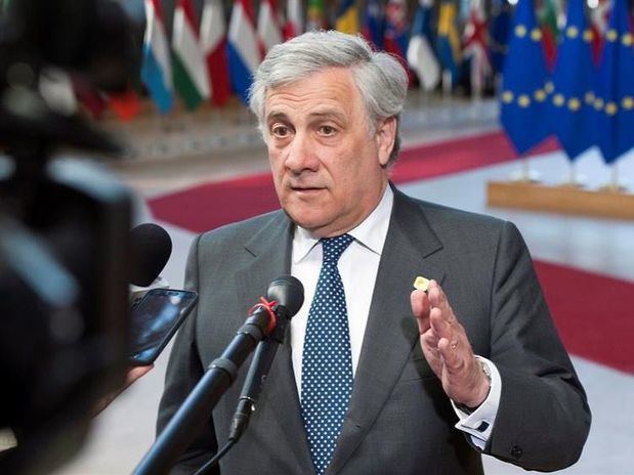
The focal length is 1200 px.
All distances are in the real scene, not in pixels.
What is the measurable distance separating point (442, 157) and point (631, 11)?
3.14 m

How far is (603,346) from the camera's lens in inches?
236

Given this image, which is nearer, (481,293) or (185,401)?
(185,401)

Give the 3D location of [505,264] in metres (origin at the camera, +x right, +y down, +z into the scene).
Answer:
(0.35, 0.05, 2.23)

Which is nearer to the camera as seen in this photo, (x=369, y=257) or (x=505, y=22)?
(x=369, y=257)

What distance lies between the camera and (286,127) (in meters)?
2.21

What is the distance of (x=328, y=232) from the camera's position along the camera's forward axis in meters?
2.24

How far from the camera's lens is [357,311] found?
2215mm

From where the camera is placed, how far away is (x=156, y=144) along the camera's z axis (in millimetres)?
14359

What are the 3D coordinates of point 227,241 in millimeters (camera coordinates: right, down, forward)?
(-179, 7, 2420)

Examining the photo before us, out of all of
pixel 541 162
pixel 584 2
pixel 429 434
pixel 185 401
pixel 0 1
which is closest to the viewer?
pixel 0 1

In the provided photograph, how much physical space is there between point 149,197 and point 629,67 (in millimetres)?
4335

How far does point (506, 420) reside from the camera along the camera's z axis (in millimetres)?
1957

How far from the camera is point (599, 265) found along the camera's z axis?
7.88m

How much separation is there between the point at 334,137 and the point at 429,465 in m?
0.61

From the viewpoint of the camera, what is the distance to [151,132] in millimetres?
16234

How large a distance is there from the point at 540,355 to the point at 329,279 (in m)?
0.40

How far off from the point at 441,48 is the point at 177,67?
4.45m

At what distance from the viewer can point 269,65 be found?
2.18 m

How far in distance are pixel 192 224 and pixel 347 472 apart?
747cm

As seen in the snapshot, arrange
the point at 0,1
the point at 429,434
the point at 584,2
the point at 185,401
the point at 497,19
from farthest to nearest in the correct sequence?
the point at 497,19
the point at 584,2
the point at 429,434
the point at 185,401
the point at 0,1

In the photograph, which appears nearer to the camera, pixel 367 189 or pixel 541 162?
pixel 367 189

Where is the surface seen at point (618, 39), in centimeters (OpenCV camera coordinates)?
(254, -167, 1013)
